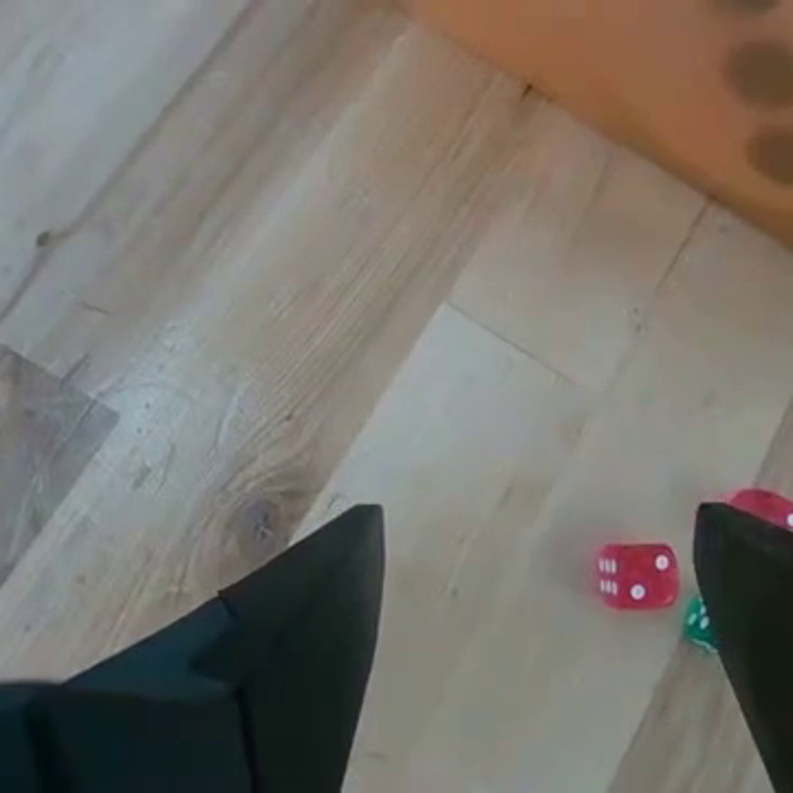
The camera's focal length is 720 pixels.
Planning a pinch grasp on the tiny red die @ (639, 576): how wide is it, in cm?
1.8 cm

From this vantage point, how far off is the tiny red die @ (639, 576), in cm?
15.3 cm.

